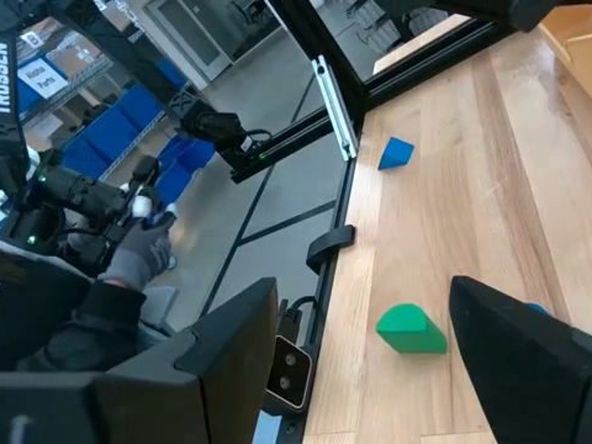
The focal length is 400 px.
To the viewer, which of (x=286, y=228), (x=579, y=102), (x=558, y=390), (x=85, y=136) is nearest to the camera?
(x=558, y=390)

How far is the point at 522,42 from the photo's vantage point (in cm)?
44.1

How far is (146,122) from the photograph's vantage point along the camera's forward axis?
305.7 cm

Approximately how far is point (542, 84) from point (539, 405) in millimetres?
397

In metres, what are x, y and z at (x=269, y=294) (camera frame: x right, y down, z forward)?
(-0.006, 0.017, 0.093)

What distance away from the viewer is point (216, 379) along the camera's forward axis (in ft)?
0.21

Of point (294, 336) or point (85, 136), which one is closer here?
point (294, 336)

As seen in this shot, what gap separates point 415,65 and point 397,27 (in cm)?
205.1

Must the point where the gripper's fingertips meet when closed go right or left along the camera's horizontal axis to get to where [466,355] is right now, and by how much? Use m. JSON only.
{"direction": "right", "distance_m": 0.022}

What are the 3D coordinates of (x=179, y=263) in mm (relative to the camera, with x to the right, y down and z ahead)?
(-826, 295, 2915)

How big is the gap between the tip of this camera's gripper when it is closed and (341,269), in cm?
27.7

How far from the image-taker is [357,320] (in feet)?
1.06

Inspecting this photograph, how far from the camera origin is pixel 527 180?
0.992ft

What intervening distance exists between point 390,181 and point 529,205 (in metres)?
0.16

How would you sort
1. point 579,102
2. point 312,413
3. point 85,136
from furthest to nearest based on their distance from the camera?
point 85,136
point 579,102
point 312,413

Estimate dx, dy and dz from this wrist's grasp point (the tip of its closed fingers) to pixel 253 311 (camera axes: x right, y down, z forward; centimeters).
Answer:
(-2.7, -0.1, -2.6)

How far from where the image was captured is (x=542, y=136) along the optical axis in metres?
0.33

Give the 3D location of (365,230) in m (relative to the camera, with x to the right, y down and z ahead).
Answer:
(0.071, 0.008, 0.398)

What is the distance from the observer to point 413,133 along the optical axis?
0.46m

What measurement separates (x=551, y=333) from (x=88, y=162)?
2.99 meters

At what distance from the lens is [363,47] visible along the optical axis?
2761 mm

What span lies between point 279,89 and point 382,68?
3.22 m

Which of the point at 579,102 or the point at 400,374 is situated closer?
the point at 400,374

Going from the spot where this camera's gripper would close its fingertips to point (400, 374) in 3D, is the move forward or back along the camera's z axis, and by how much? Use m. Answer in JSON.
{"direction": "forward", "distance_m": 0.156}

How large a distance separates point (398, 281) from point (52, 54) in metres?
3.31

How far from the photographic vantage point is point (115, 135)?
2854mm

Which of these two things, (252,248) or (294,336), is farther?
(252,248)
